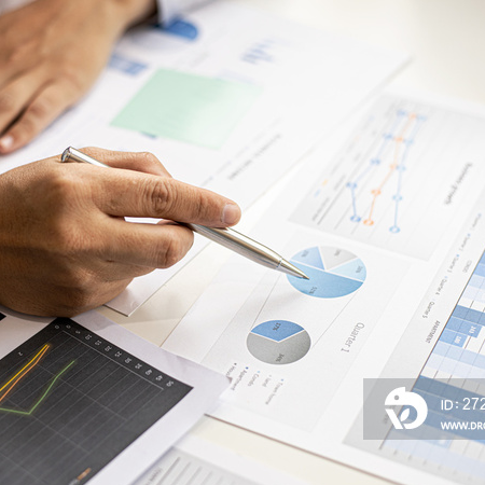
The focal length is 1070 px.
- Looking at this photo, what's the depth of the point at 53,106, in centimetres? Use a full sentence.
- The point at 53,106 is at a depth of 62.5 cm.
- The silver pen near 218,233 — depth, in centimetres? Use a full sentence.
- The camera is separated from the silver pen near 218,233 by 51.2 cm.
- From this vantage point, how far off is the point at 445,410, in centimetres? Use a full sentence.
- The point at 445,410 lies at roughly 46.1 cm from the camera.
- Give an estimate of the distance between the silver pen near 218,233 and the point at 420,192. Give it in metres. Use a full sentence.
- The distance from the silver pen near 218,233 to the point at 420,192 is 0.122 m.
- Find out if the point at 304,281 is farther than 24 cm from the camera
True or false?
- True.
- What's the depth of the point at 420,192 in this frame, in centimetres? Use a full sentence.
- From the lens, the point at 420,192 is about 56.4 cm away.
